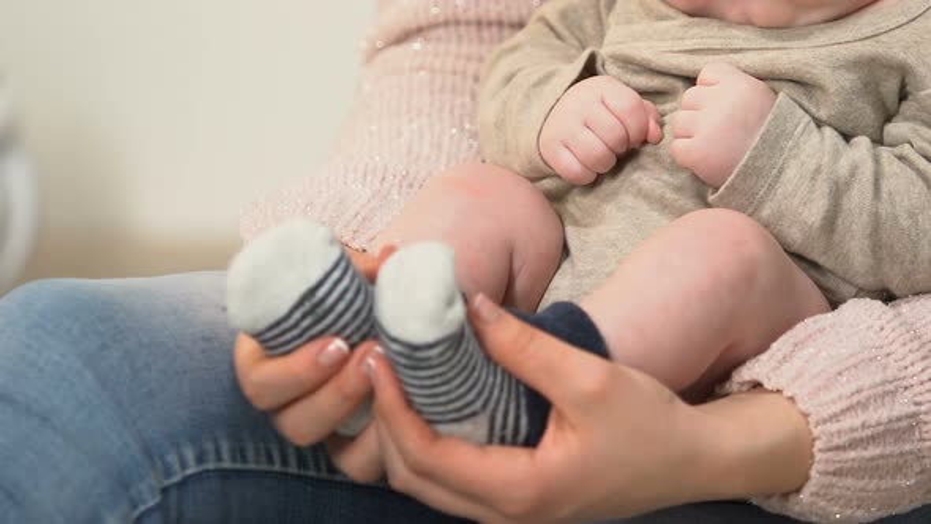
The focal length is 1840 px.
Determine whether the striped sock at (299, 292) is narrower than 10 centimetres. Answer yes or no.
yes
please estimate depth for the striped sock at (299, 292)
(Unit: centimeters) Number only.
70.9
